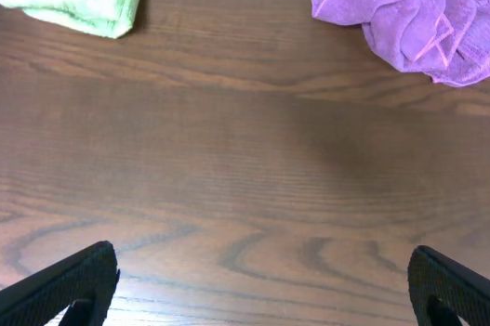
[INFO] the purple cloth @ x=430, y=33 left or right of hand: Right
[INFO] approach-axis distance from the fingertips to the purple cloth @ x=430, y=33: 35.8 cm
